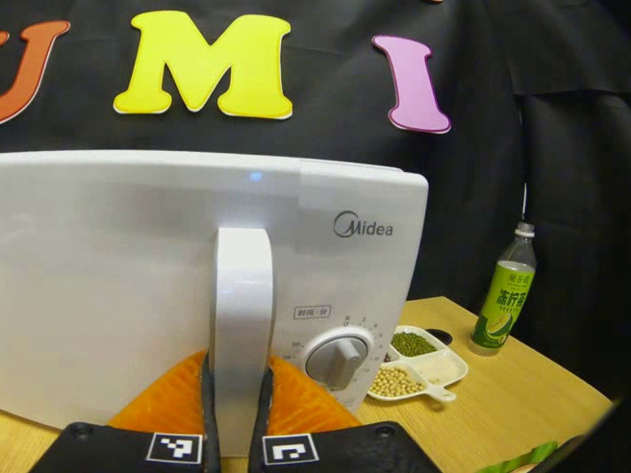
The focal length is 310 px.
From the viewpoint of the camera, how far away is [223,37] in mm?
473

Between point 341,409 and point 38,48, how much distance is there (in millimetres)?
771

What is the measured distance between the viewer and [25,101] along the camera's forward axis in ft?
1.090

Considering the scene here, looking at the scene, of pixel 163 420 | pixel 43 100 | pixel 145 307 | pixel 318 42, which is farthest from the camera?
pixel 318 42

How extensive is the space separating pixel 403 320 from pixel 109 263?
0.434 meters

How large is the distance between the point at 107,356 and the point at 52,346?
32 millimetres

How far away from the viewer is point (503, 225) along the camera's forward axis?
664 millimetres

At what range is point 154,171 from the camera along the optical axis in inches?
3.97

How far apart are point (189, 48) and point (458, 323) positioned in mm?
730

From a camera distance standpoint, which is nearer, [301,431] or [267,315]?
[301,431]

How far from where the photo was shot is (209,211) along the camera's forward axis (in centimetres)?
11.1

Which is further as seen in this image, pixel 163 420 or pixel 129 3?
pixel 129 3

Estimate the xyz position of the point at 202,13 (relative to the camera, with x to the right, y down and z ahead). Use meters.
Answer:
(-0.194, -0.526, 0.447)

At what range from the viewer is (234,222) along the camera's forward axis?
0.115m

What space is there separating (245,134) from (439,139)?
42.3 cm

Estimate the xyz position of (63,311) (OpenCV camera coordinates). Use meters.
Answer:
(-0.109, 0.041, 0.100)

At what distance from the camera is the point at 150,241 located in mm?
106

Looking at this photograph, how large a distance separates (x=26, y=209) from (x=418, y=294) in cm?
69.6

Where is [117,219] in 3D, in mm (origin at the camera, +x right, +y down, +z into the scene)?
(-75, -7, 100)

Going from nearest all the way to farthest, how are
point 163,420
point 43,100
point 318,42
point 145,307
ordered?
point 163,420 < point 145,307 < point 43,100 < point 318,42

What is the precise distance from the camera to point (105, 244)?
3.97 inches

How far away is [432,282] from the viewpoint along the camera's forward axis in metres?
0.658

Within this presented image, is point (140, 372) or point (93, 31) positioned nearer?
point (140, 372)
